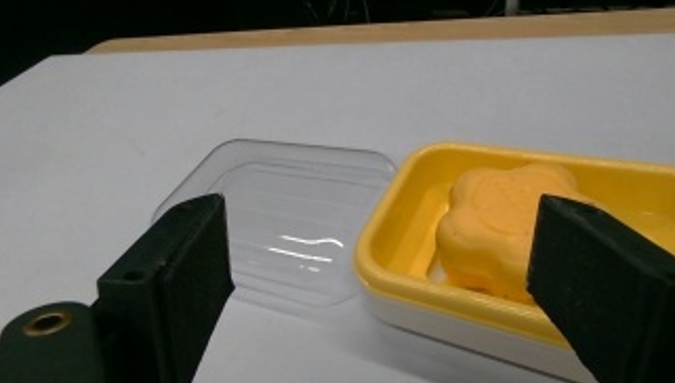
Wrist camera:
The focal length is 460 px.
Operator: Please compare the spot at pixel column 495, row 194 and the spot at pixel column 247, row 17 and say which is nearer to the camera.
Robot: The spot at pixel column 495, row 194
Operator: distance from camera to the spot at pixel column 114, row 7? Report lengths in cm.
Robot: 114.9 cm
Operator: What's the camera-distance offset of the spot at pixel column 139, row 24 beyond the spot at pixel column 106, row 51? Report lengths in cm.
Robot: 61.9 cm
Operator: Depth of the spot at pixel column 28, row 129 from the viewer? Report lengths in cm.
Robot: 45.3 cm
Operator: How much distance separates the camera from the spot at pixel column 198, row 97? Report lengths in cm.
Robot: 41.7 cm
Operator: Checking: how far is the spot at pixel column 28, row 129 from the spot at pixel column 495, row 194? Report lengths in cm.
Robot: 46.3 cm
